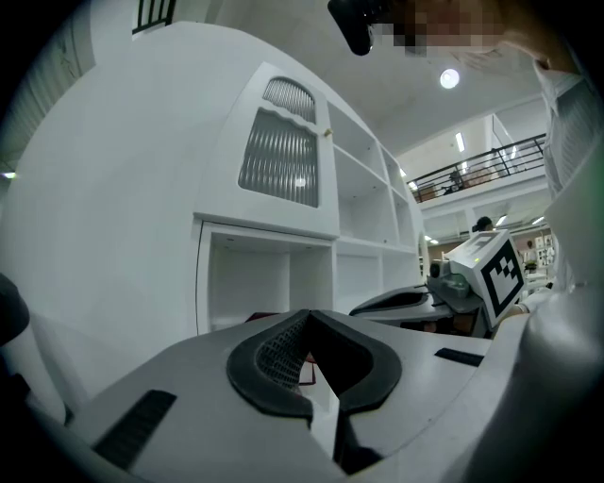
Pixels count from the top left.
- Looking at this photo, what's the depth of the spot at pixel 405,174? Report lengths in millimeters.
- Approx. 4491 millimeters
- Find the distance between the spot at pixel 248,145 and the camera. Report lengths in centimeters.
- Approx. 24.5 centimeters
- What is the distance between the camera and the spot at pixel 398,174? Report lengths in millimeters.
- Approx. 804 millimeters
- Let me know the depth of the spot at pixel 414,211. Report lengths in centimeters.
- Approx. 154.0 centimeters
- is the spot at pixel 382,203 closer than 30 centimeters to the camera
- No
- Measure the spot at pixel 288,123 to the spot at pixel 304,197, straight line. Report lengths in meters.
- Approx. 0.224 meters
